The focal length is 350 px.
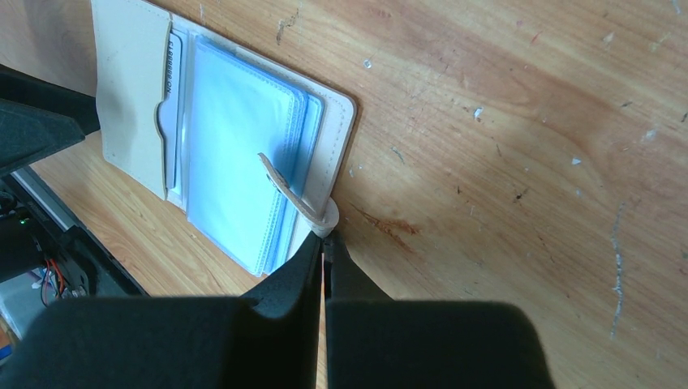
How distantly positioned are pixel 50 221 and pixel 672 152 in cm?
45.9

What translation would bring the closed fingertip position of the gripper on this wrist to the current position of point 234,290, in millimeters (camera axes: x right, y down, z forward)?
(-58, 40, 62)

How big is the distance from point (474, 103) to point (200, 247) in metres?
0.180

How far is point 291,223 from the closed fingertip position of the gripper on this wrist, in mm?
17

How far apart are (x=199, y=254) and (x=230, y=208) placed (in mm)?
68

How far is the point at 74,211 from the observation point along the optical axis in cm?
31.4

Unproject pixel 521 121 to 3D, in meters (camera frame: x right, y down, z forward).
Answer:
(0.051, -0.020, 0.099)

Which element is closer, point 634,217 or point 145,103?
point 634,217

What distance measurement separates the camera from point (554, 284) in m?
0.109

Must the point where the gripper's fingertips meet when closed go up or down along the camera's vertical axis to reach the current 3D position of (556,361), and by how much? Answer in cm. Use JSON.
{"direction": "down", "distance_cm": 3.8}

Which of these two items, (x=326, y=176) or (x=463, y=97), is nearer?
(x=463, y=97)

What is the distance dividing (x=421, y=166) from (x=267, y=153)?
0.064 m

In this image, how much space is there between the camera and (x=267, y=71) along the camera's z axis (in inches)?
5.45

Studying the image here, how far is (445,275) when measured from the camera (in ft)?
0.424

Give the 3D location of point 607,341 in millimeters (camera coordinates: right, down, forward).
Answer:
(82, 46, 106)

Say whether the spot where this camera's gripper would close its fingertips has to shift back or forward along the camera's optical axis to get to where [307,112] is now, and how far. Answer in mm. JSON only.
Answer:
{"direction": "back", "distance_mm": 18}

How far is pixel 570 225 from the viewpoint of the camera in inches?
3.97

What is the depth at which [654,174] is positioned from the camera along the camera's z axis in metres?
0.087

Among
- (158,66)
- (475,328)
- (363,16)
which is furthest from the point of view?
(158,66)

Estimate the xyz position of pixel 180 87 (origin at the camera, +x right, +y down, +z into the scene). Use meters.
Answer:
(-0.077, -0.050, 0.166)

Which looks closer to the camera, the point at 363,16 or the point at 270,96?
the point at 363,16

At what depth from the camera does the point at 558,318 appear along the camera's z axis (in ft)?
0.366

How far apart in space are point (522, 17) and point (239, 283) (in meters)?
0.186

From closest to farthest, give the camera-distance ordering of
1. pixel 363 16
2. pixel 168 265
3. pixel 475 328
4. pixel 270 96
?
1. pixel 475 328
2. pixel 363 16
3. pixel 270 96
4. pixel 168 265

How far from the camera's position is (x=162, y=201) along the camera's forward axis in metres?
0.223

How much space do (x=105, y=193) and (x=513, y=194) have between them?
0.282m

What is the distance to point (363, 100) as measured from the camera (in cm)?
12.3
